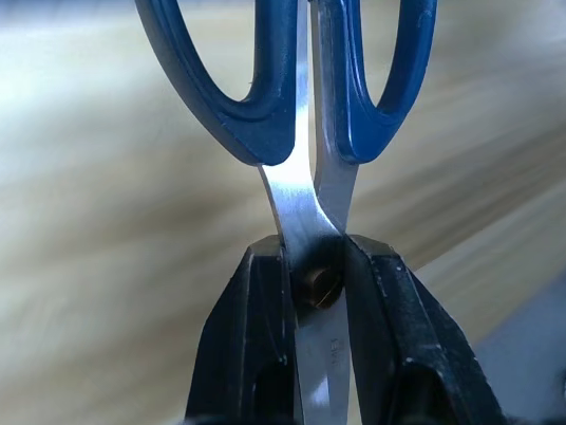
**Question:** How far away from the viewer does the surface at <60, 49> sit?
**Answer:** around 24.2 cm

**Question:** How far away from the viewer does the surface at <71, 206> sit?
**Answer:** around 20.3 cm

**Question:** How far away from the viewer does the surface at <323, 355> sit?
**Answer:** around 10.3 cm

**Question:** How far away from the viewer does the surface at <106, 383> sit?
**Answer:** around 17.7 cm

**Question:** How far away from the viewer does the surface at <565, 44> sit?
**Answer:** around 47.3 cm

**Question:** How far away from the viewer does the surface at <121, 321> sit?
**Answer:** around 18.9 cm

